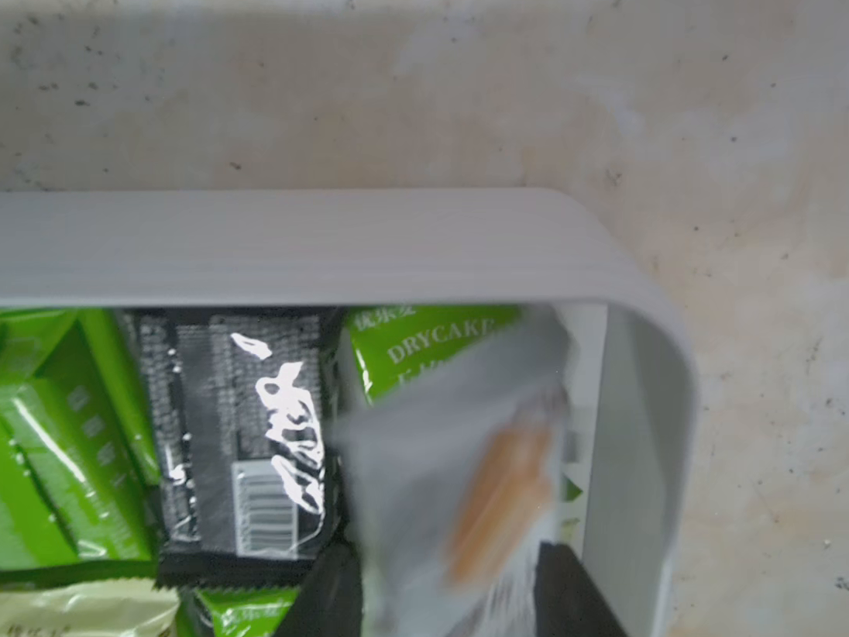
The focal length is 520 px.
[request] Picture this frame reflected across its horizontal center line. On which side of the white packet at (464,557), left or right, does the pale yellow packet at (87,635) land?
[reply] Left
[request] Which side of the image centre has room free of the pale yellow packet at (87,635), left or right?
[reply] Right
